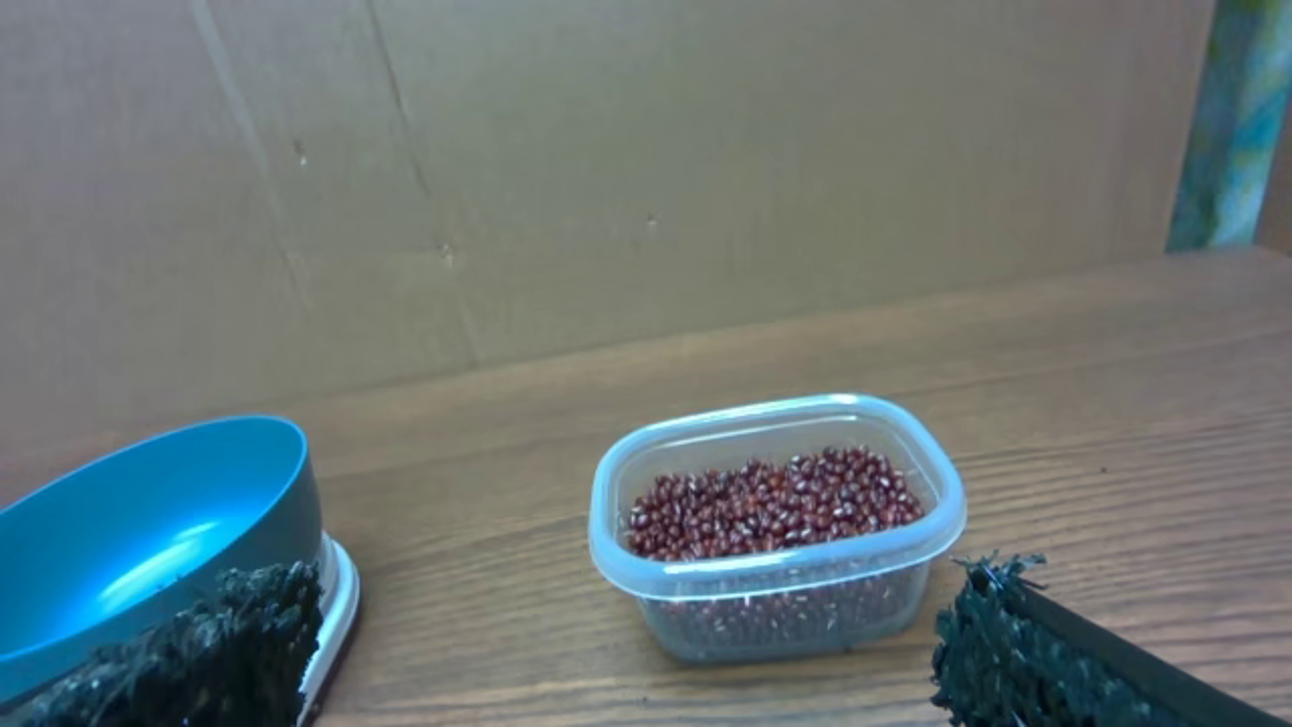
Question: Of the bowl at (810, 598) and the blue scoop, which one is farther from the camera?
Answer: The blue scoop.

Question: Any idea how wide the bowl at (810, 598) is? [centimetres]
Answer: 15.1 cm.

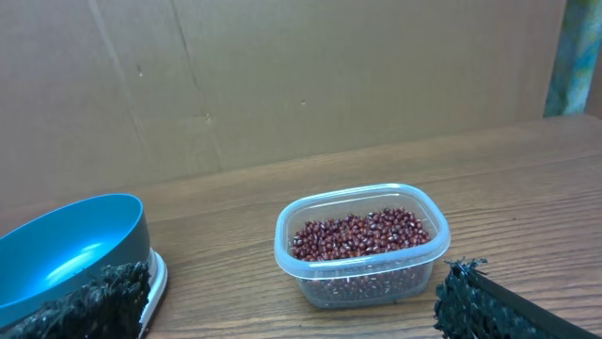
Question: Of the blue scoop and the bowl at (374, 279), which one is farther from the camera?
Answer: The blue scoop.

